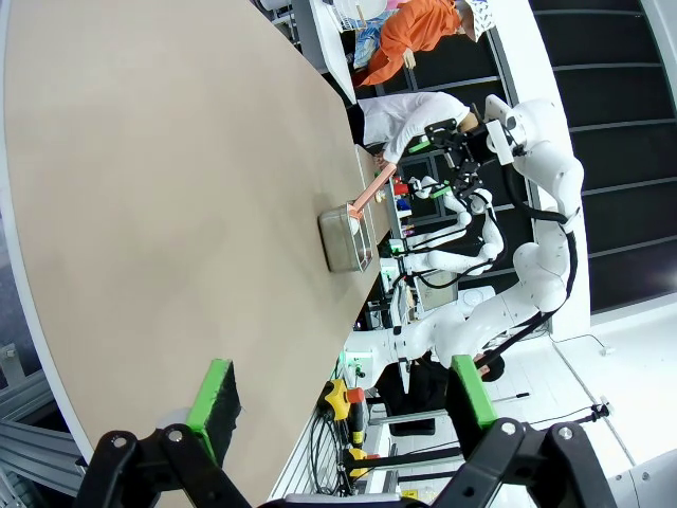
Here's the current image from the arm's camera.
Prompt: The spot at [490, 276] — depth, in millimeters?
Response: 4793

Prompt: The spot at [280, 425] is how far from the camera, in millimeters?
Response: 372

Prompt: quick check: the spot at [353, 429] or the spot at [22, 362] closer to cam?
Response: spot at [22, 362]

